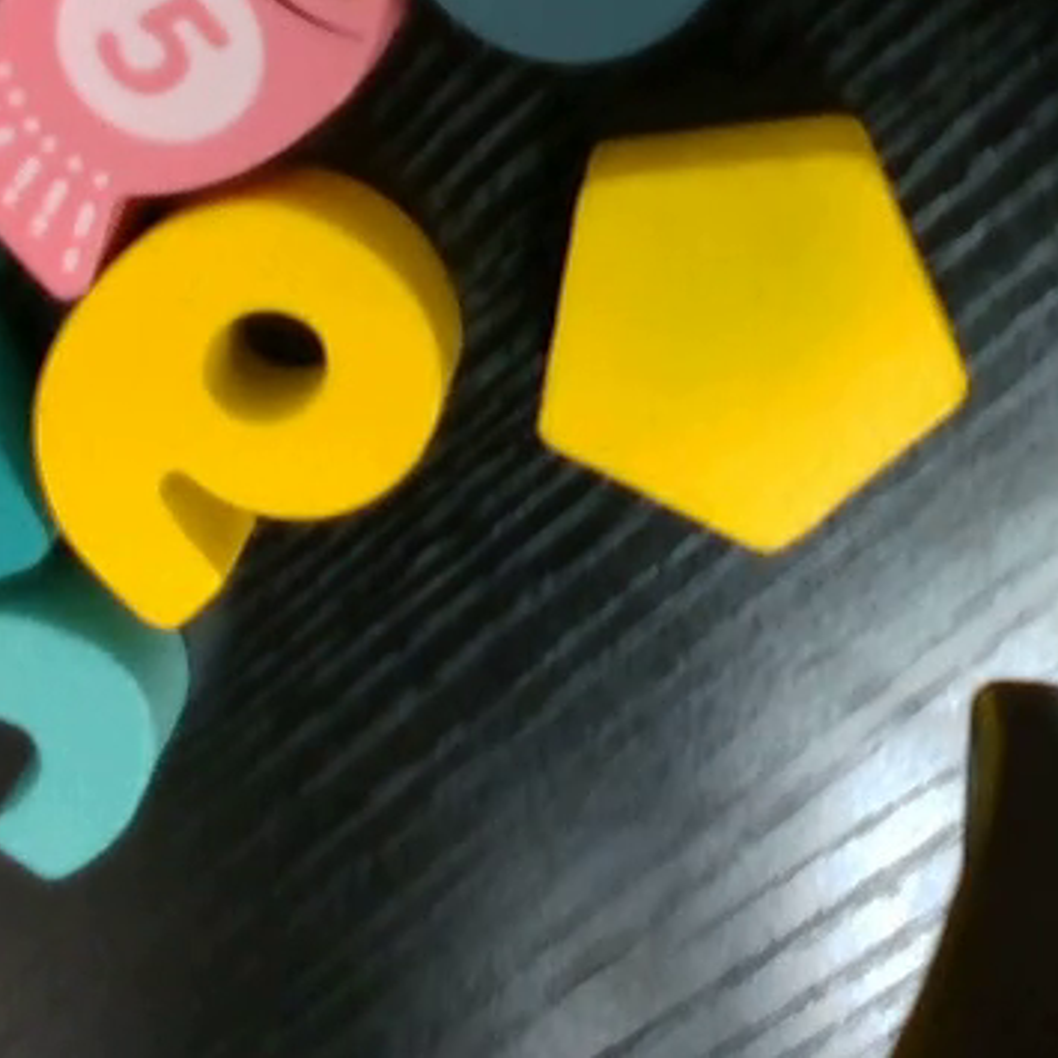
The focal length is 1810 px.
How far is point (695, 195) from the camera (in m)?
0.145
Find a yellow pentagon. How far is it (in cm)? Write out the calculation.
Position in the image: (752, 350)
Edges: (723, 128), (769, 549)
Apparent size = sqrt((769 - 723)^2 + (549 - 128)^2) = 424 px
True size ≈ 3.6 cm
Depth = focal length * true size / apparent size = 1810 * 3.6 / 424 = 15.4 cm
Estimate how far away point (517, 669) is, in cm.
17.1
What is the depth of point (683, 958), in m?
0.182
